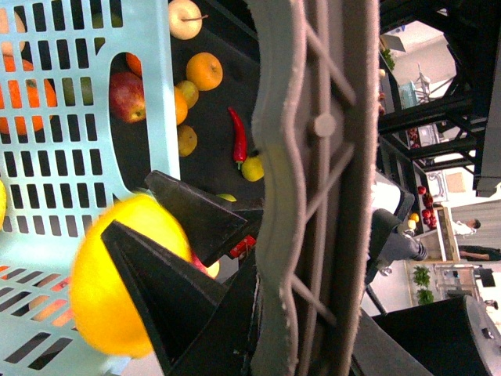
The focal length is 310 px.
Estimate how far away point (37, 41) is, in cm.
22.6
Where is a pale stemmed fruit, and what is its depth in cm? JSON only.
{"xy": [185, 16], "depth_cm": 63.1}
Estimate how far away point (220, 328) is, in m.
0.067
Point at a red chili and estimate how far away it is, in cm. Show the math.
Pixel: (239, 135)
Edges: (236, 111), (241, 162)
Apparent span = sqrt((241 - 236)**2 + (162 - 111)**2) = 51 px
True span ~ 13.5 cm
Distance from the camera = focal length * true span / apparent span = 310 * 13.5 / 51 = 82.1 cm
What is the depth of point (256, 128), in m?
0.065
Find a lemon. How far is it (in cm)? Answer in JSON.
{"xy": [109, 282], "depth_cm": 13.4}
